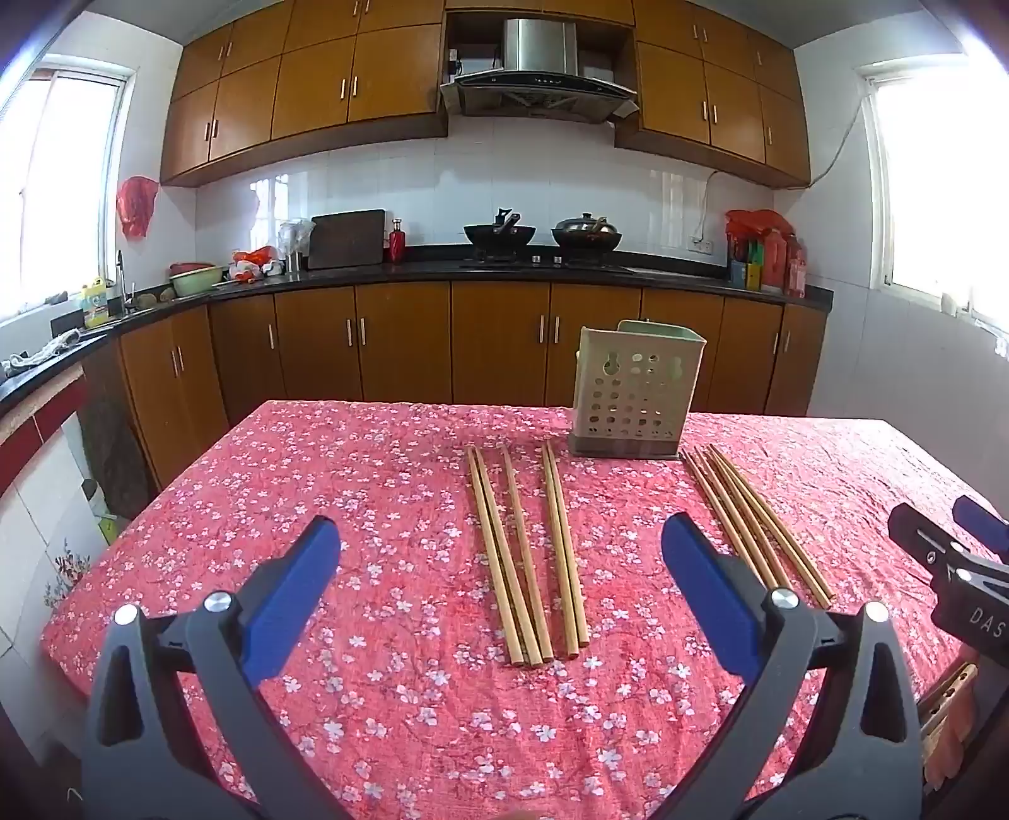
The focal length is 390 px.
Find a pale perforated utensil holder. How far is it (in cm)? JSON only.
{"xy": [634, 393], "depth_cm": 38.3}
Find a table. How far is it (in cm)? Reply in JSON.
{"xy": [251, 504], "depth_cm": 30.4}
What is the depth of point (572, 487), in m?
0.364
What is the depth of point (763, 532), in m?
0.280
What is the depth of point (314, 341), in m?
1.418
